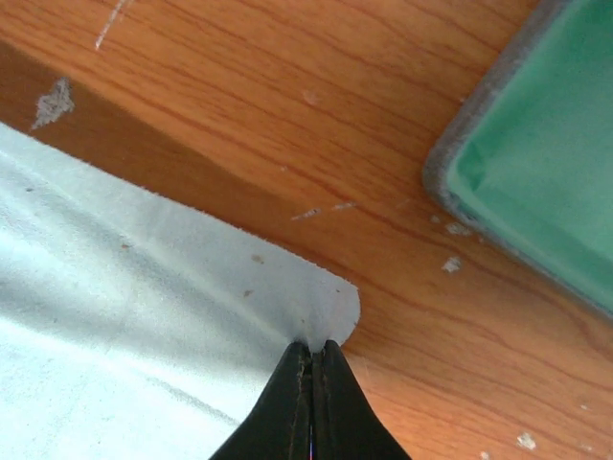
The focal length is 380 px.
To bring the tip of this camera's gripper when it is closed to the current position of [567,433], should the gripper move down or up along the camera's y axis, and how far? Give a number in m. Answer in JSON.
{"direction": "down", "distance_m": 0.026}

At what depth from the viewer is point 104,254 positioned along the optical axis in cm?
9.0

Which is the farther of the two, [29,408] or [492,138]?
[29,408]

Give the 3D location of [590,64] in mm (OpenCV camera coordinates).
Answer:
(60, -35, 78)

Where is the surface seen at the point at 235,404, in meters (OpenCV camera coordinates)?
(-0.019, 0.048, 0.101)

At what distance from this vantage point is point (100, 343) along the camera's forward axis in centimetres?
9.8

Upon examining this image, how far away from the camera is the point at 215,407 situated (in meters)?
0.10

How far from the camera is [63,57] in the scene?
0.08 m

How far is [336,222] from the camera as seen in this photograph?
0.296ft

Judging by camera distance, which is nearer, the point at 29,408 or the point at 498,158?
the point at 498,158

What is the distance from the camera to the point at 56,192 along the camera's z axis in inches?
3.41

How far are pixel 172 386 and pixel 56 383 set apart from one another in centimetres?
3.2

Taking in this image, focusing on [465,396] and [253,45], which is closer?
[253,45]

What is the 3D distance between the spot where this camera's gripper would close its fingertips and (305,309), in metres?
0.01

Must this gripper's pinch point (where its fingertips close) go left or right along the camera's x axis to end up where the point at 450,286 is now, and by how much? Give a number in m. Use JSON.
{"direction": "right", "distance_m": 0.035}

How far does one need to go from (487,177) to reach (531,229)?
0.054 ft

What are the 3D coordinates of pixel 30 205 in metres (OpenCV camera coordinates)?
(-0.065, -0.005, 0.087)

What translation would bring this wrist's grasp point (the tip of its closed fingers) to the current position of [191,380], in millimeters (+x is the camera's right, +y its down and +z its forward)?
(-32, 8, 4)

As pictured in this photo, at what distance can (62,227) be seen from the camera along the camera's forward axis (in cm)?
8.8

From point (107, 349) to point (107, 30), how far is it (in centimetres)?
7.7

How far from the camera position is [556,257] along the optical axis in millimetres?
87

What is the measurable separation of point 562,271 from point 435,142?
0.04m

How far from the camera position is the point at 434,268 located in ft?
0.31

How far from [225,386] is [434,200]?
72 mm
